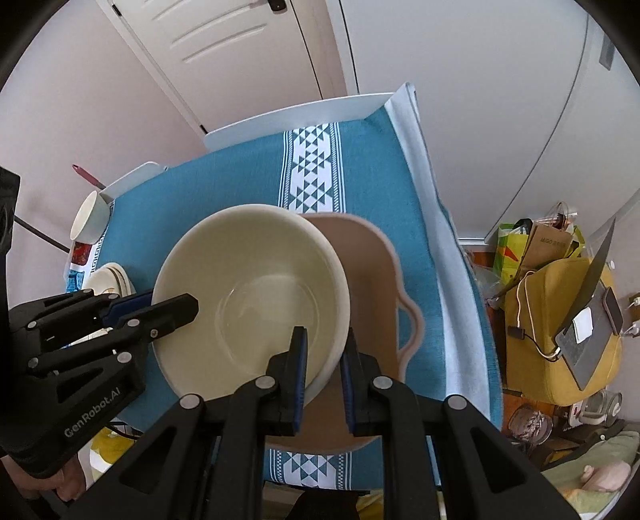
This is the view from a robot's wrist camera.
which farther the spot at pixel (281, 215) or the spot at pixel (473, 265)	The spot at pixel (473, 265)
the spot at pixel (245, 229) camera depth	12.6 centimetres
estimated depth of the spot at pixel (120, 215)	32.1 centimetres
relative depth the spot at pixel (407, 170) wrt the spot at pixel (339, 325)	11.6 centimetres
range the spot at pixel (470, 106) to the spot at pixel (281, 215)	50.9 centimetres
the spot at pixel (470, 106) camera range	34.9 centimetres
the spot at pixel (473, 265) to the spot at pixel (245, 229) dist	93.0 centimetres
